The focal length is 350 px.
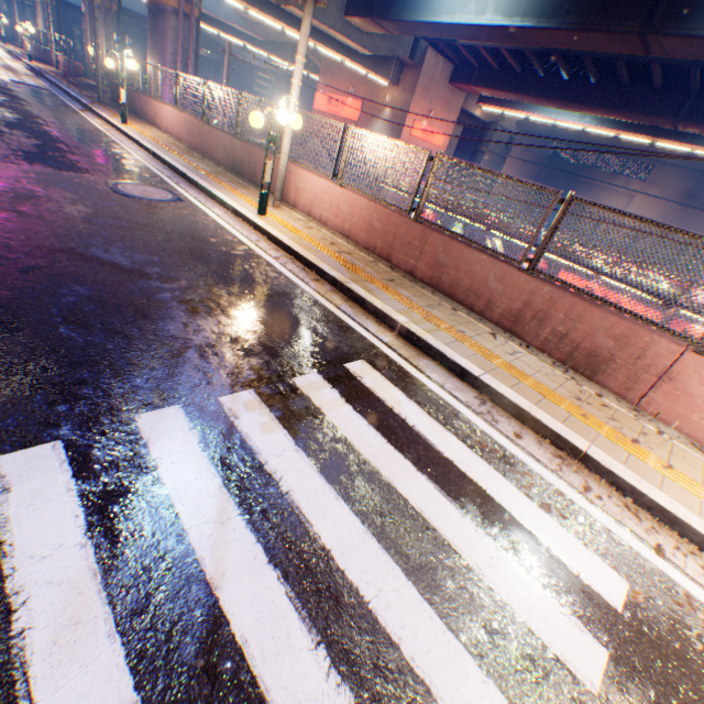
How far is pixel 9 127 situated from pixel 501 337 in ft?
43.8

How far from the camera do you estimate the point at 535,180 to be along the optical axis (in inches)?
1746

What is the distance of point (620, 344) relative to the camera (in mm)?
4988

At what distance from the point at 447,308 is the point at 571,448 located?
10.5 ft

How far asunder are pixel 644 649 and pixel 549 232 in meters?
4.93

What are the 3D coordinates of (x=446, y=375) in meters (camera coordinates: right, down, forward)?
(1.26, 0.32, 4.70)

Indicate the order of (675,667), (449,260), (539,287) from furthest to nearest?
(449,260)
(539,287)
(675,667)

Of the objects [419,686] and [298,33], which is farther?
[298,33]

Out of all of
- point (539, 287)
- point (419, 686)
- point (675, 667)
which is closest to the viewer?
point (419, 686)

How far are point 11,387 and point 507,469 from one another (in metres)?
4.30

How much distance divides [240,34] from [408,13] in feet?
67.9

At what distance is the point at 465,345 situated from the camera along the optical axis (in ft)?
17.1

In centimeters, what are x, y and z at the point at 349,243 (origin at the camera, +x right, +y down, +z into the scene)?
(-6, -253, 823)

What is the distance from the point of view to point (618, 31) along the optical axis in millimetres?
12617

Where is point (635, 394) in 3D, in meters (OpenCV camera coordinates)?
(4.00, 0.60, 4.96)

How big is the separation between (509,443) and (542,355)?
96.8 inches

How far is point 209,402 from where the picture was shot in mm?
3121

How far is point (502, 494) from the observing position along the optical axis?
10.5 ft

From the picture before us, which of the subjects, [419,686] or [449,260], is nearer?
[419,686]

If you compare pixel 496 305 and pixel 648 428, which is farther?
pixel 496 305

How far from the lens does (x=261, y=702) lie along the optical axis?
5.37ft

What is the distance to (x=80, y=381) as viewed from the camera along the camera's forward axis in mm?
2910

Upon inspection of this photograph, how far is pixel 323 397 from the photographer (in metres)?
3.62
